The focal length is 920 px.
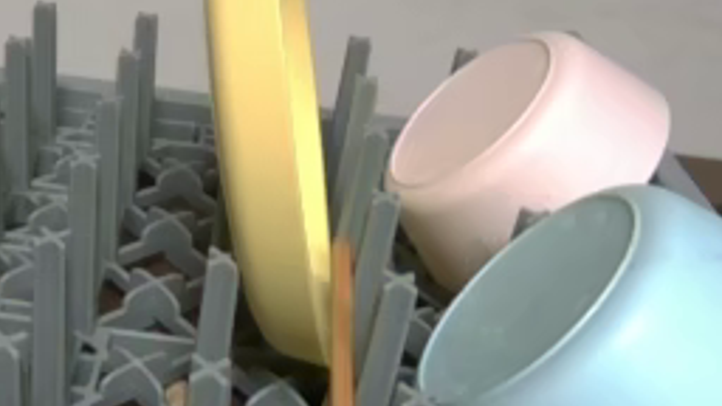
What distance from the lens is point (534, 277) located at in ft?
0.946

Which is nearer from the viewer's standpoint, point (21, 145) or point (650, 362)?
point (650, 362)

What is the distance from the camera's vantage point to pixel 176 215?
0.421m

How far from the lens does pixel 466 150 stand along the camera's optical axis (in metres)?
0.372

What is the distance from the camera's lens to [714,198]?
0.585m

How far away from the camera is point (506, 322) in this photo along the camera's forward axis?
11.01 inches

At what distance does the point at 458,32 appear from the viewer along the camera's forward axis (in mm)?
590

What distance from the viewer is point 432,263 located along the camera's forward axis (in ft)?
1.285

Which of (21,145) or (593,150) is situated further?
(21,145)

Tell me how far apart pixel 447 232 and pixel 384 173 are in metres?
0.052

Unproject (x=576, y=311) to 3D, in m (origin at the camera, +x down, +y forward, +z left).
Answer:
(0.029, 0.255, -0.054)

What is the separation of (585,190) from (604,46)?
0.893 feet

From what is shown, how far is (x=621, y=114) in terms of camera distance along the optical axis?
1.194 ft

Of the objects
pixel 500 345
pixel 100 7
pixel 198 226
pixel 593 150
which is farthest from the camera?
pixel 100 7

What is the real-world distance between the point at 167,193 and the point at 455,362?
0.711 ft

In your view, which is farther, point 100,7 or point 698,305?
point 100,7

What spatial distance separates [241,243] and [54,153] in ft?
0.781

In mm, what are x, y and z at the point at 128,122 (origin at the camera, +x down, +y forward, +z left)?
(-41, 452, 117)

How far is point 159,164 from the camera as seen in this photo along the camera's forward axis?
0.474 meters

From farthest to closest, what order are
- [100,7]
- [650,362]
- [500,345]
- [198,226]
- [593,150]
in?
[100,7] > [198,226] > [593,150] > [500,345] > [650,362]

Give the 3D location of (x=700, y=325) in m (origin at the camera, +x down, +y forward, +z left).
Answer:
(0.030, 0.245, -0.080)

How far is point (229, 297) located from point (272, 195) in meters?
0.037

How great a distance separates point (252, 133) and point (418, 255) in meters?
0.169
